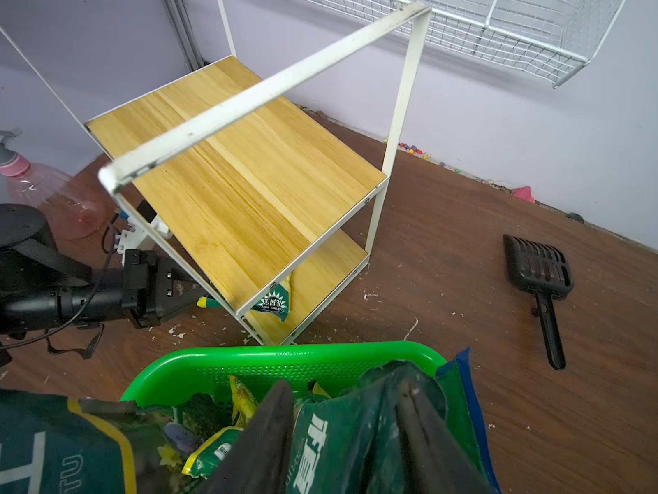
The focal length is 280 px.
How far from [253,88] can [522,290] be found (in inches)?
20.71

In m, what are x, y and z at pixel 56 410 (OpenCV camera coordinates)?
(-0.174, 0.097, 0.190)

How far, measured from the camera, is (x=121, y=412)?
234 millimetres

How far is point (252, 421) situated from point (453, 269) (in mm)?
477

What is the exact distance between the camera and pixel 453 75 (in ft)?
1.572

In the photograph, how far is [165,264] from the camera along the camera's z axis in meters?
0.350

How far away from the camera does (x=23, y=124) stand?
50.2 centimetres

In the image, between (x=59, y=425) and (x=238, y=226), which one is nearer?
(x=59, y=425)

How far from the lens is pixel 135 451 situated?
210mm

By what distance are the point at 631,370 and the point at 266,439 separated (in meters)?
0.613

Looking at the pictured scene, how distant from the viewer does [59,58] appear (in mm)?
507

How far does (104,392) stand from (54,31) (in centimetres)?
55.5

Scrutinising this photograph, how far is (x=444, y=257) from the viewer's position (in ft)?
1.629

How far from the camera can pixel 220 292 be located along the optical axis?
24.5 cm

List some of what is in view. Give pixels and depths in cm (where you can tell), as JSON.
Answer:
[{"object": "dark green bag", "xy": [331, 440]}, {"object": "green basket", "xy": [246, 363], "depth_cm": 32.9}]

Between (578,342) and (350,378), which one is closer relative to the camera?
(350,378)

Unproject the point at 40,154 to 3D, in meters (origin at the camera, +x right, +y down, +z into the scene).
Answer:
(-0.532, -0.160, 0.538)

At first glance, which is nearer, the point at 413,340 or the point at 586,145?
the point at 413,340
